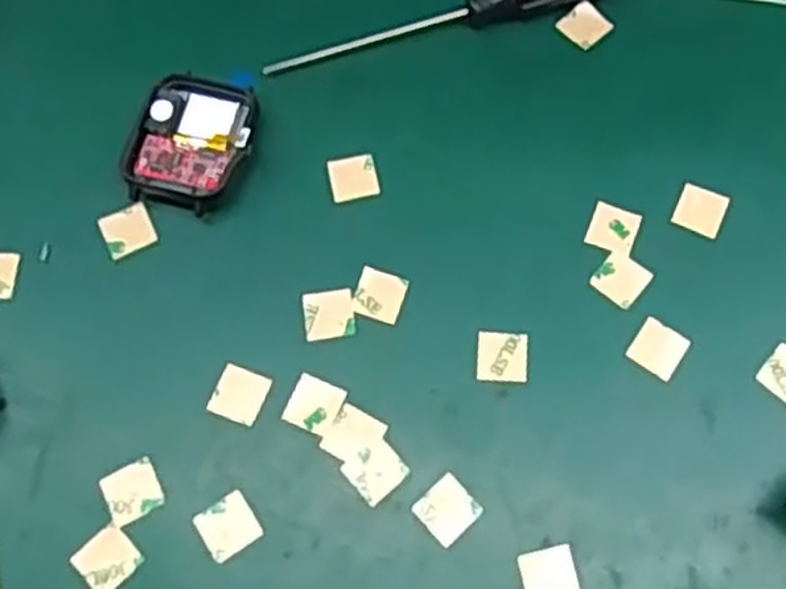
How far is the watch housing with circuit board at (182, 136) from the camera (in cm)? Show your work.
Endpoints: (203, 78), (174, 204)
Physical size ≈ 4.3 cm
Size in the image = √((203 − 174)² + (204 − 78)²) = 129 px
Focal length ≈ 930 px
Depth = focal length × physical size / size in the image = 930 × 4.3 / 129 = 31.0 cm
